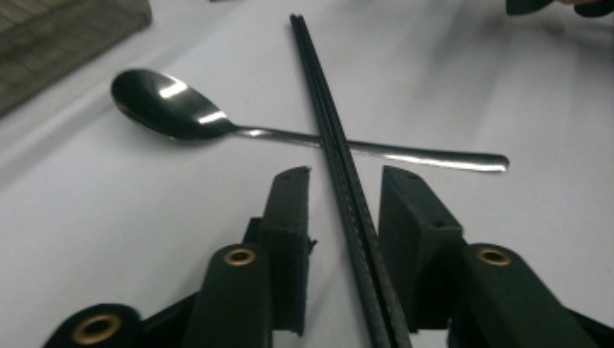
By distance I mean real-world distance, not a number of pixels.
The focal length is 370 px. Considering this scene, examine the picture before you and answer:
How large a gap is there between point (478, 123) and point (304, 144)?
0.320 ft

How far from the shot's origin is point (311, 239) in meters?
0.146

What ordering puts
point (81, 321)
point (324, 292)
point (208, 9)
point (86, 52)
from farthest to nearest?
point (208, 9)
point (86, 52)
point (324, 292)
point (81, 321)

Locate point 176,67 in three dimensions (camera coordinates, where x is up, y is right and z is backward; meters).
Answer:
(0.056, -0.068, -0.194)

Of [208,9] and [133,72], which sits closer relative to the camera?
[133,72]

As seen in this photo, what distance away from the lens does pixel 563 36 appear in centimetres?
26.2

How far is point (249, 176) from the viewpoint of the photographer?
16.0 centimetres

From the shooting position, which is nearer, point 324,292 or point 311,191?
point 324,292

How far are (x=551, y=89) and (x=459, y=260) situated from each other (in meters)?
0.205

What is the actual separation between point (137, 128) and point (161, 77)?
1.00 inches

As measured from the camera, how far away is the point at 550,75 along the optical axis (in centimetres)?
23.1

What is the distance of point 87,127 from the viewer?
165 millimetres

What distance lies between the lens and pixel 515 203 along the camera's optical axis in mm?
169

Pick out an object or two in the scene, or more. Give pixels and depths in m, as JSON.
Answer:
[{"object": "black chopsticks", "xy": [335, 152], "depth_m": 0.169}, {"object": "spoon", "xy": [207, 121], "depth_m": 0.166}]

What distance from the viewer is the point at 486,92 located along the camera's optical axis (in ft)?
0.702

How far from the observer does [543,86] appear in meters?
0.224

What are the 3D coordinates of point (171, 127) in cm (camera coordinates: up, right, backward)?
(2.0, -5.7, -15.7)

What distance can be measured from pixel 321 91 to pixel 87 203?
0.117 meters
